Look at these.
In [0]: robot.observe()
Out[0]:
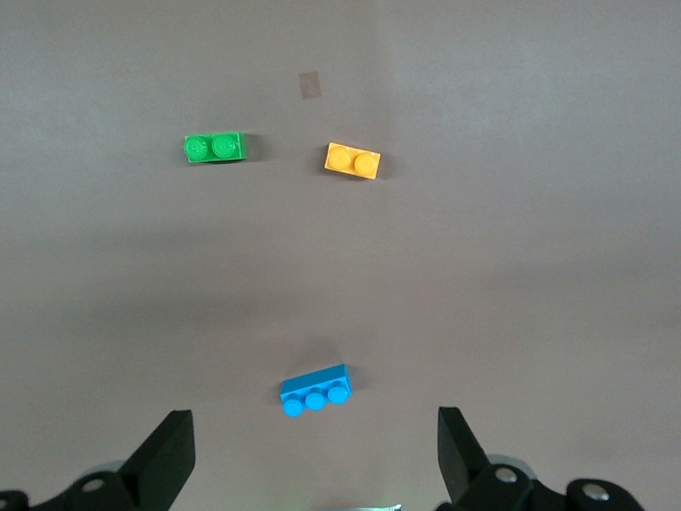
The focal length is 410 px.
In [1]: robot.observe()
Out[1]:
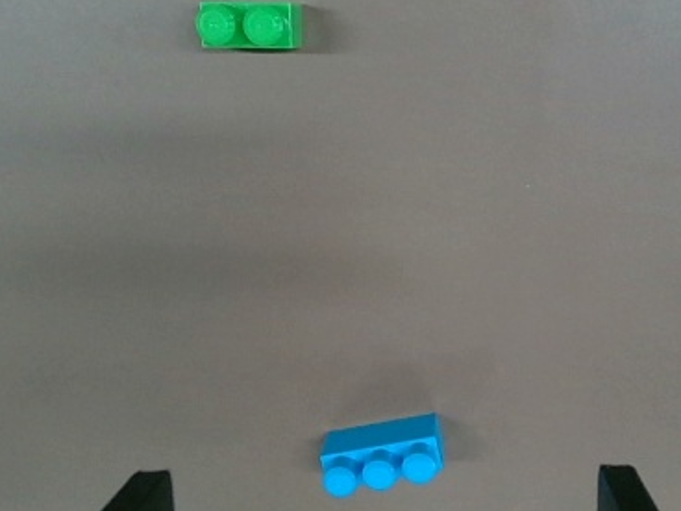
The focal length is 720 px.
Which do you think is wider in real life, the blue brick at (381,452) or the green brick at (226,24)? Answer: The blue brick
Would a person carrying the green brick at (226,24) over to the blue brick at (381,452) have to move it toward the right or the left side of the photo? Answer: Right
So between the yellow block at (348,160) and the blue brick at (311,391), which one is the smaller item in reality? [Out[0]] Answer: The yellow block
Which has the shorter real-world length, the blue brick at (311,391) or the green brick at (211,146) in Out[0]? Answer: The green brick
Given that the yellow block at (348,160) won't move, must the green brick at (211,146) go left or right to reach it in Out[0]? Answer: Right
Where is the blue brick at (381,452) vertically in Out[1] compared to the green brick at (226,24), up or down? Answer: Down
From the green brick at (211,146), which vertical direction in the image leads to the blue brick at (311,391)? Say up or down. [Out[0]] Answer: Down
